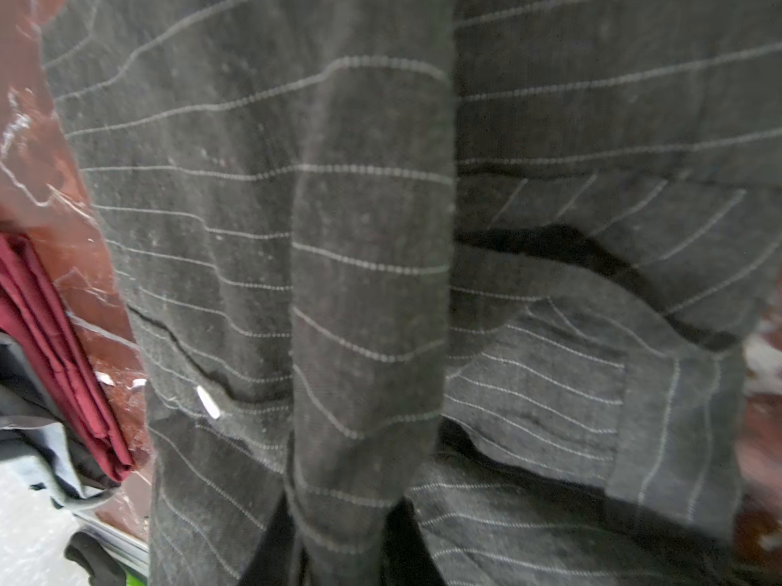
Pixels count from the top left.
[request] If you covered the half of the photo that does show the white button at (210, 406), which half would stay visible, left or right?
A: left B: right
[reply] B
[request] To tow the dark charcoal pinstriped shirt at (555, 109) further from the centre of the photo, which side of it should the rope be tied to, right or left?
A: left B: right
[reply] B
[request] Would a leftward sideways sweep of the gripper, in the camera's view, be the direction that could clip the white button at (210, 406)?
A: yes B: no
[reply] A
